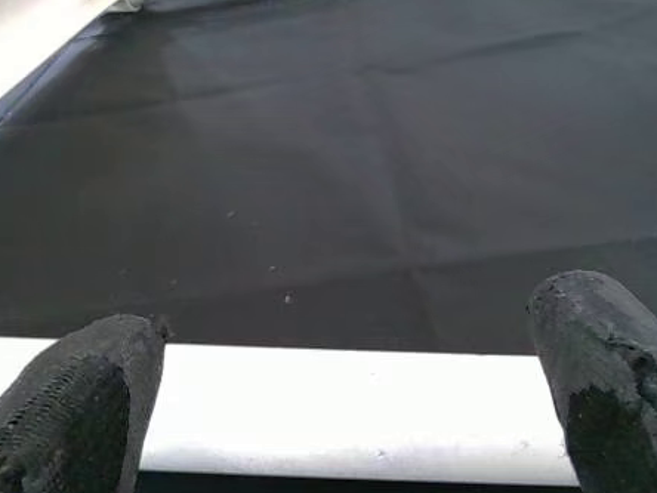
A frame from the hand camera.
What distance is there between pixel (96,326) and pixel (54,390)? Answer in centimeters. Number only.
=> 1.8
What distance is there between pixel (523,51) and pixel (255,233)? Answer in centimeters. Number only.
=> 30.3
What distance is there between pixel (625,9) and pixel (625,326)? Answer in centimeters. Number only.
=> 55.4
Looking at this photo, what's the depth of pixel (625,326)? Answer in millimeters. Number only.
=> 78
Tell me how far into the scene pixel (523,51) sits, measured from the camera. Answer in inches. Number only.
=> 19.5
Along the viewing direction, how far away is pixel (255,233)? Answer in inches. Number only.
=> 12.6
